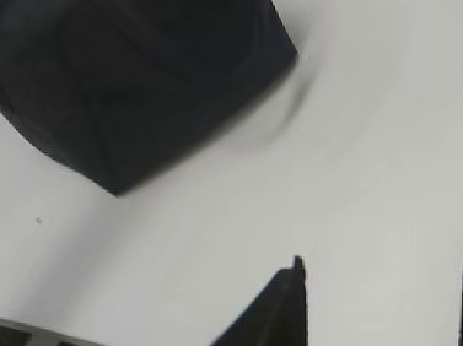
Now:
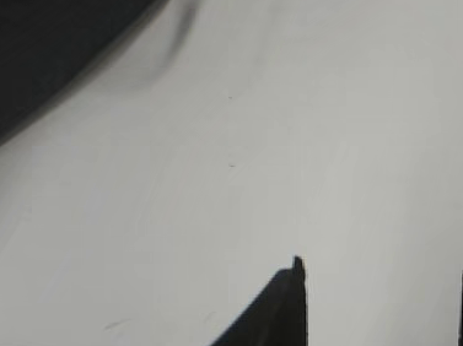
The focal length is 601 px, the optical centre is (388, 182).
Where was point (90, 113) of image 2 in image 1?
[215, 167]
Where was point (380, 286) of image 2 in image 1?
[439, 338]
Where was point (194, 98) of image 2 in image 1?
[299, 163]
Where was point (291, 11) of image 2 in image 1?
[385, 97]
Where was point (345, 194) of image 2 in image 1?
[416, 256]
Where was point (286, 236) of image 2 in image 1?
[364, 285]
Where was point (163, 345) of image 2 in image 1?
out of view
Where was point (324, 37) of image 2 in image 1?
[411, 121]
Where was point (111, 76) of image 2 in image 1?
[234, 139]
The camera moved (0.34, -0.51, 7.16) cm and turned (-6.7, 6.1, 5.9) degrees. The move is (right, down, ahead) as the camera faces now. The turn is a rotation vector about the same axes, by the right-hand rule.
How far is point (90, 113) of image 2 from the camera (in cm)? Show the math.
Match in image 1: (215, 167)
Lens distortion: small
With the camera's turn undone = (215, 167) rotated by (6.7, -6.1, -5.9) degrees = (137, 116)
Disparity in x = 137 - 90 = 47 px
Pixels from centre = 137 - 388 = -251 px
Depth = (focal length * move right - pixels from centre * move ahead) / disparity = (601 * 0.34 - (-251) * 7.16) / 47 = (204.34 - (-1797.16)) / 47 = 2001.5 / 47 = 42.6 cm
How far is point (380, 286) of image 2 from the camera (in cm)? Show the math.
Match in image 1: (439, 338)
Lens distortion: small
With the camera's turn undone = (439, 338) rotated by (6.7, -6.1, -5.9) degrees = (386, 262)
Disparity in y = 262 - 286 = -24 px
Pixels from centre = 262 - 182 = 80 px
Depth = (focal length * move down - pixels from centre * move ahead) / disparity = (601 * (-0.51) - 80 * 7.16) / (-24) = (-306.51 - 572.8) / (-24) = -879.31 / (-24) = 36.6 cm
